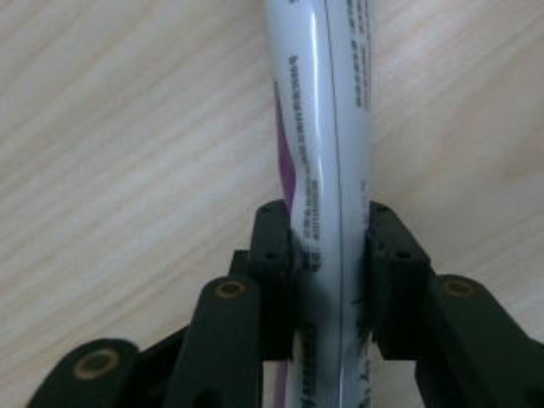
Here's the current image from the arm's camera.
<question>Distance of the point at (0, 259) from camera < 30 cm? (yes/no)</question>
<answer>Yes</answer>
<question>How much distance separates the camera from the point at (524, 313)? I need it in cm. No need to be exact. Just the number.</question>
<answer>11</answer>
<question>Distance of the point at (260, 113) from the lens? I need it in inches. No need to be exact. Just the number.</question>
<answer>5</answer>
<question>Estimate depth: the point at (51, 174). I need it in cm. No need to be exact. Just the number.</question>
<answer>13</answer>
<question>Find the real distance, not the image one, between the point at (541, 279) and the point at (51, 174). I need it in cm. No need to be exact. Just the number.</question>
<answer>16</answer>
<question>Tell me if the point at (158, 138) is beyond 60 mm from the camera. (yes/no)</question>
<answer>Yes</answer>
